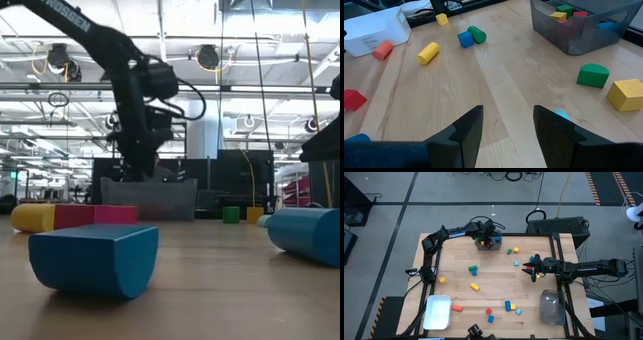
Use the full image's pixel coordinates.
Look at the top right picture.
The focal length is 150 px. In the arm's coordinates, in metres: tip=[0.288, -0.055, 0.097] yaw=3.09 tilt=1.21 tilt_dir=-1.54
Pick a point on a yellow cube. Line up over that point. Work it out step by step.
Yellow cube: pixel (626, 95)
Going straight down, the gripper lands at: (521, 165)
Gap right in the picture ≈ 0.142 m
Gap up in the picture ≈ 0.063 m
Picture right, in the arm's axes = (cos(yaw), sin(yaw)) = (cos(3.09), sin(3.09)) = (-0.999, 0.052)
Picture up, in the arm's axes = (-sin(yaw), cos(yaw)) = (-0.052, -0.999)
Move = gap right · picture right + gap up · picture up = 0.142 · (-0.999, 0.052) + 0.063 · (-0.052, -0.999) = (-0.145, -0.056) m
New position = tip + move = (0.288, -0.055) + (-0.145, -0.056) = (0.143, -0.111) m
Distance to move = √((-0.145)² + (-0.056)²) = 0.155 m
Already lined up (within 0.02 m)? 0.155 ≥ 0.02, so no
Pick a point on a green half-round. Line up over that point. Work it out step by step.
Green half-round: pixel (593, 76)
Going straight down, the gripper lands at: (521, 165)
Gap right in the picture ≈ 0.125 m
Gap up in the picture ≈ 0.112 m
Picture right, in the arm's axes = (cos(yaw), sin(yaw)) = (cos(3.09), sin(3.09)) = (-0.999, 0.052)
Picture up, in the arm's axes = (-sin(yaw), cos(yaw)) = (-0.052, -0.999)
Move = gap right · picture right + gap up · picture up = 0.125 · (-0.999, 0.052) + 0.112 · (-0.052, -0.999) = (-0.131, -0.105) m
New position = tip + move = (0.288, -0.055) + (-0.131, -0.105) = (0.157, -0.160) m
Distance to move = √((-0.131)² + (-0.105)²) = 0.168 m
Already lined up (within 0.02 m)? 0.168 ≥ 0.02, so no
